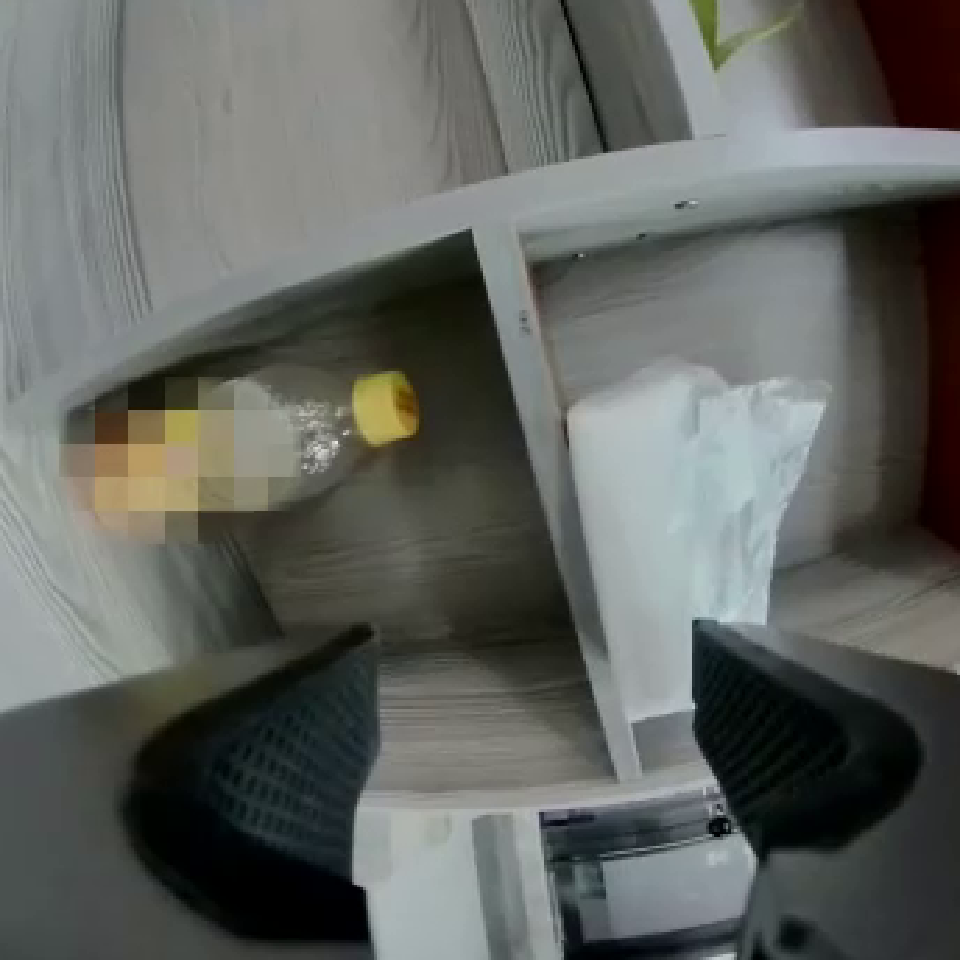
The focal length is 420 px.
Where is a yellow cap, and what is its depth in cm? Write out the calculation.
Position in the image: (386, 408)
Endpoints: (379, 375), (392, 441)
Span in the image = sqrt((392 - 379)**2 + (441 - 375)**2) = 67 px
Real span ~ 2.7 cm
Distance = focal length * real span / span in the image = 420 * 2.7 / 67 = 16.9 cm
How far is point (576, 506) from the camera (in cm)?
12.6
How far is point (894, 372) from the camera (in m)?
0.24
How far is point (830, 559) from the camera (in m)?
0.27
